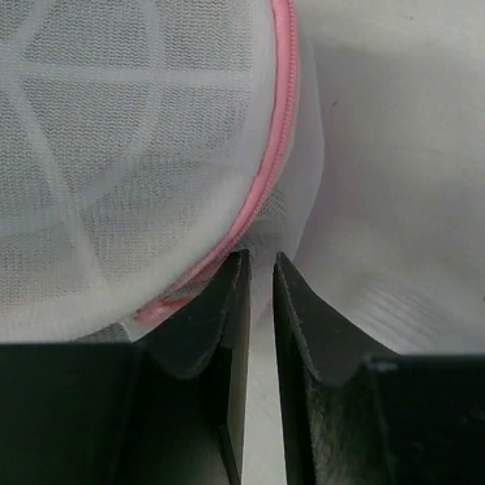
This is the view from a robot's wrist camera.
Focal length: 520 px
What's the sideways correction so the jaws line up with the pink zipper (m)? 0.008 m to the right
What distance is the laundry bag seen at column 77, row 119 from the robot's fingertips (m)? 0.061 m
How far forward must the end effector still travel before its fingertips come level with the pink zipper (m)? 0.028 m
